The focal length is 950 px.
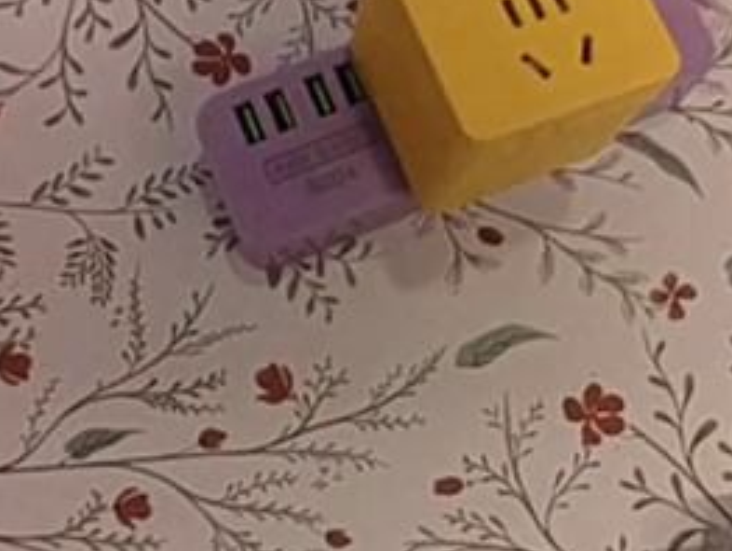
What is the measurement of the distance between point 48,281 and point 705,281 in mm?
209

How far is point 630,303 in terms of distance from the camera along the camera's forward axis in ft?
0.962

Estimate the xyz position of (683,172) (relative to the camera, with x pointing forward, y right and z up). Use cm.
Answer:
(30.2, 10.5, 3.4)

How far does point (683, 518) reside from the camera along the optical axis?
28.2 cm

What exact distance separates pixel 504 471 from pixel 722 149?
0.131 metres

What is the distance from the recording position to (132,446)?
27.8 cm

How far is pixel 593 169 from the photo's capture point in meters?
0.300

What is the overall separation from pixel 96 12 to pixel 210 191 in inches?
2.94

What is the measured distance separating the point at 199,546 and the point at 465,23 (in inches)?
6.59

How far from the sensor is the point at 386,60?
0.236m

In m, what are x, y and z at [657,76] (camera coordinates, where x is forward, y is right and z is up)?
(0.213, 0.068, 0.047)

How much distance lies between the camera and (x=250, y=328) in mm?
286

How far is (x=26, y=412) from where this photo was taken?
277mm

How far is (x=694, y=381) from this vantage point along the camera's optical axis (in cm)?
29.0

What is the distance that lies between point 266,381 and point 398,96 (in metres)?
0.096

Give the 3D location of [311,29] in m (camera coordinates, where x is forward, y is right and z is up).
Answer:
(0.304, -0.018, 0.080)

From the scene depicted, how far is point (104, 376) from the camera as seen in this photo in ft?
0.921

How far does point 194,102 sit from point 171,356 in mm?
80
